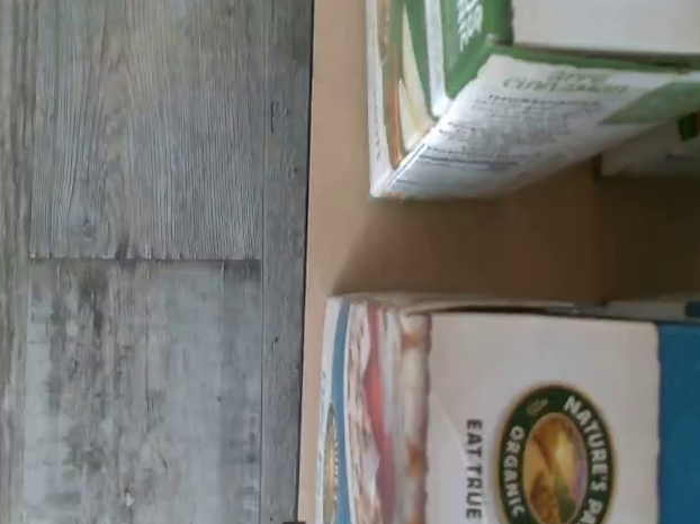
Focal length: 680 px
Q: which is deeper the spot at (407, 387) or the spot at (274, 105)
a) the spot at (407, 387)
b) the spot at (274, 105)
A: b) the spot at (274, 105)
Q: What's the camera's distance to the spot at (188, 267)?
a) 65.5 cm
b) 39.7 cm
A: b) 39.7 cm
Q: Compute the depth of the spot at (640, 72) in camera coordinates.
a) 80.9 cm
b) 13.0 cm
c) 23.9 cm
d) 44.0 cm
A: b) 13.0 cm
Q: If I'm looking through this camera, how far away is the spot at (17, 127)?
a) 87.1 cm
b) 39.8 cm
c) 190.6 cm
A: b) 39.8 cm
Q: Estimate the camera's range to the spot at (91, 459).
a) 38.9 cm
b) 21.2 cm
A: a) 38.9 cm
